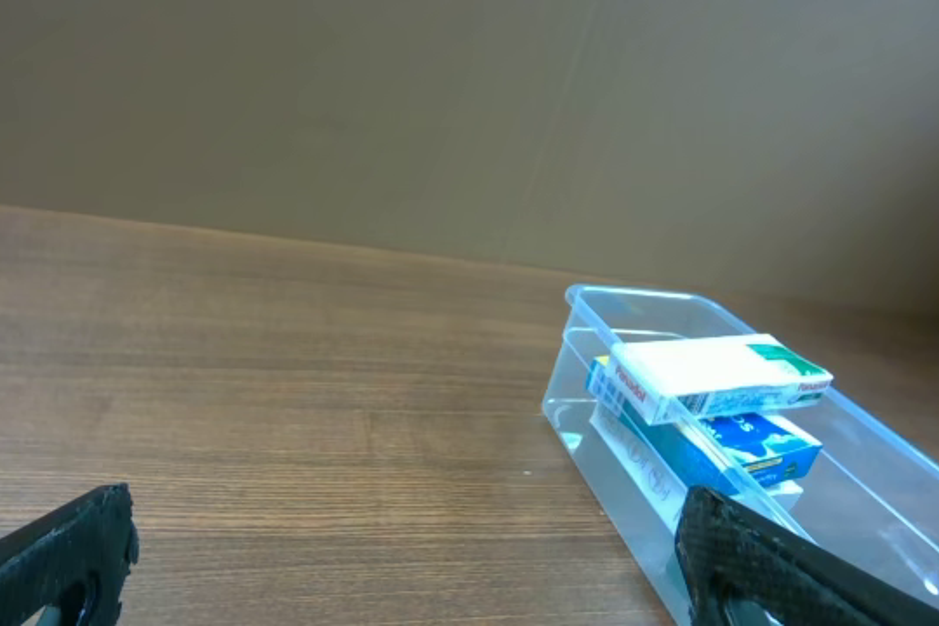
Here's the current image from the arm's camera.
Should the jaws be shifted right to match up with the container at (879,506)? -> yes
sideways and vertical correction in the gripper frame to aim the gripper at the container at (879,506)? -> right: 25.5 cm, then down: 15.6 cm
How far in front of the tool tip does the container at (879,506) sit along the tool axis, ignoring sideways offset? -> 15.7 cm
